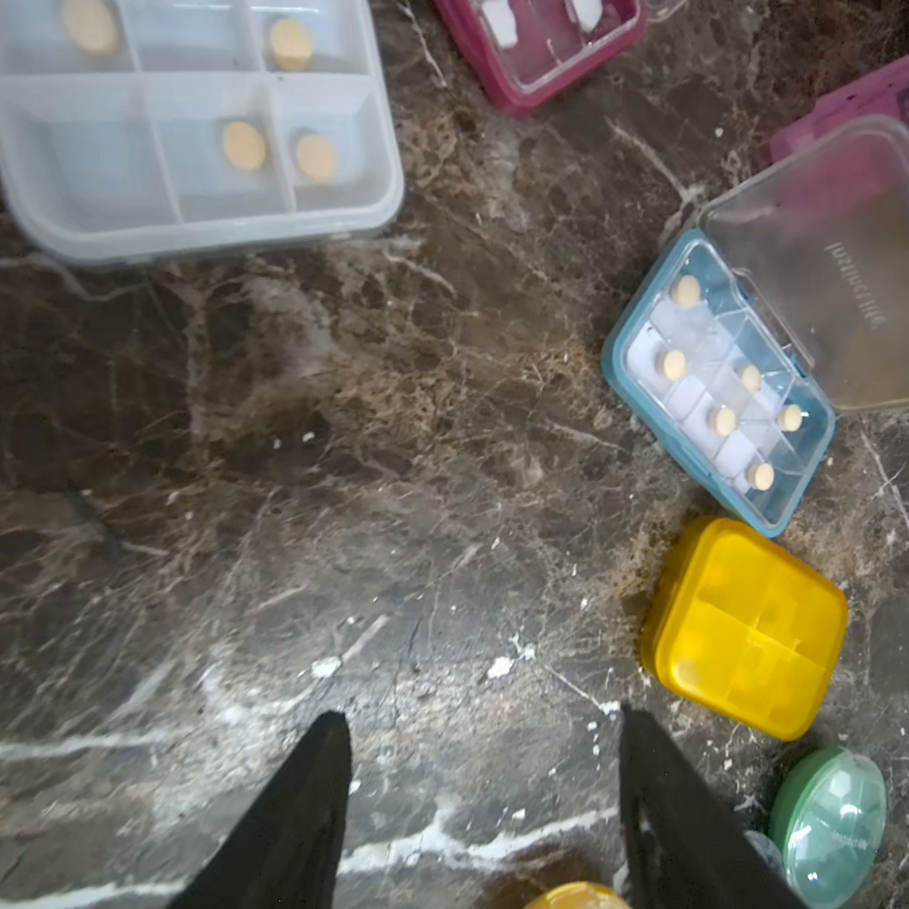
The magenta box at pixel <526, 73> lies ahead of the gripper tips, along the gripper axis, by 14.2 centimetres.
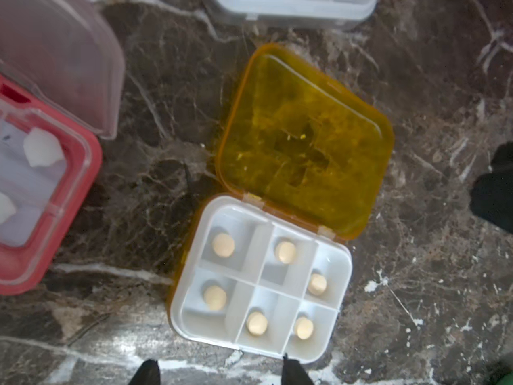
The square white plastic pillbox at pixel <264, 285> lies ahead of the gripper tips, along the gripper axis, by 4.6 centimetres.
